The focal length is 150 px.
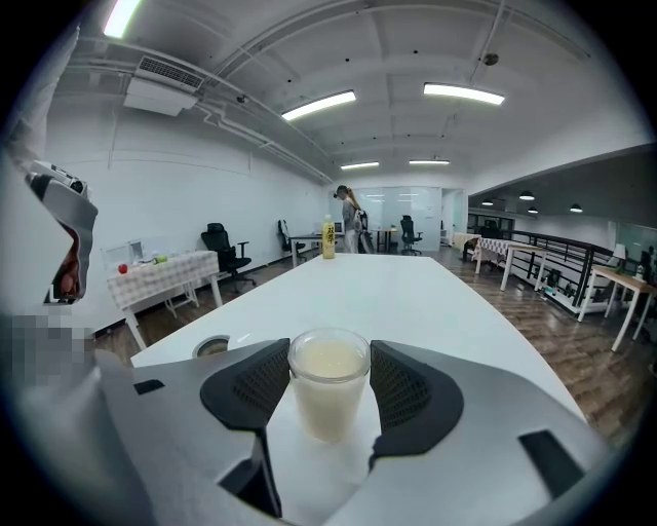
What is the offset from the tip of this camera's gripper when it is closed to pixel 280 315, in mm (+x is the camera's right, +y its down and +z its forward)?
(-85, 43, 172)

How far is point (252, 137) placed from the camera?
6.927 feet

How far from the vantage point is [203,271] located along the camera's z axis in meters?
1.209

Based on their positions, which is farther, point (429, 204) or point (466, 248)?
point (429, 204)

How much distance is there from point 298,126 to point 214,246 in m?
3.406

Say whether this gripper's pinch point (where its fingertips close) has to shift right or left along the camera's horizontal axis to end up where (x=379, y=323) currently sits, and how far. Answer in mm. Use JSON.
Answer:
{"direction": "right", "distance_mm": 93}

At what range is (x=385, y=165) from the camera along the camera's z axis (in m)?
4.730

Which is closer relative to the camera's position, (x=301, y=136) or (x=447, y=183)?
(x=301, y=136)

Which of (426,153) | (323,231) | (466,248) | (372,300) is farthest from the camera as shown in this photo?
(426,153)

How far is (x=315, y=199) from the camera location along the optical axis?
16.828 ft

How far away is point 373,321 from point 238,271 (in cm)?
312.7

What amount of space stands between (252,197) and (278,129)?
73.89 inches

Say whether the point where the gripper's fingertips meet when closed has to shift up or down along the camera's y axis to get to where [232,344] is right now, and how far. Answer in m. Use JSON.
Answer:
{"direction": "down", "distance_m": 0.062}

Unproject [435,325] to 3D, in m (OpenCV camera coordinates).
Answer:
(0.185, 0.104, 0.228)

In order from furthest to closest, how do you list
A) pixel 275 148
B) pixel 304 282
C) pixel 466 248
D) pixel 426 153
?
pixel 426 153
pixel 466 248
pixel 275 148
pixel 304 282

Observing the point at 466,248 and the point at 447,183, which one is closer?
the point at 466,248

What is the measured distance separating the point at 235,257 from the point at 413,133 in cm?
529.4

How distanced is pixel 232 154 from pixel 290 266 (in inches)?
101.57

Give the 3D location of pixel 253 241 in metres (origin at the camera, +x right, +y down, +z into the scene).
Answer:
(-1.594, -0.485, 3.017)

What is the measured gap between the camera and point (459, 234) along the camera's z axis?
11.490 ft

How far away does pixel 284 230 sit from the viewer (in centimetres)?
380.0

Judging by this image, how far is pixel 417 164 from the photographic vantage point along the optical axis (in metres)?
4.349

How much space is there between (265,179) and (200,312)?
116.55 inches

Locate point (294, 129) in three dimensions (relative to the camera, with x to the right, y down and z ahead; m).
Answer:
(-0.880, -3.367, 3.079)

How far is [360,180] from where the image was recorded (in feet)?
16.825

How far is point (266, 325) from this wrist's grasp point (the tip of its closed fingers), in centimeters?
18.4

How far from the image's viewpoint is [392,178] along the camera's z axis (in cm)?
476.6
